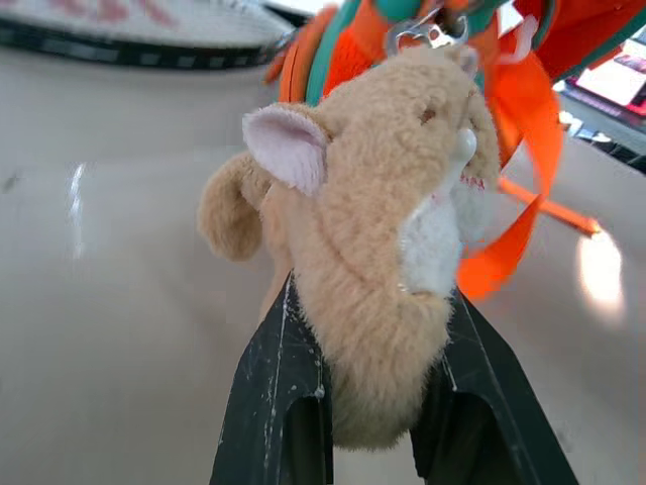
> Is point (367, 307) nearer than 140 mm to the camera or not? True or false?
true
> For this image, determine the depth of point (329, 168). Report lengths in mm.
72 mm
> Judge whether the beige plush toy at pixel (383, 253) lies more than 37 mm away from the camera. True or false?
true
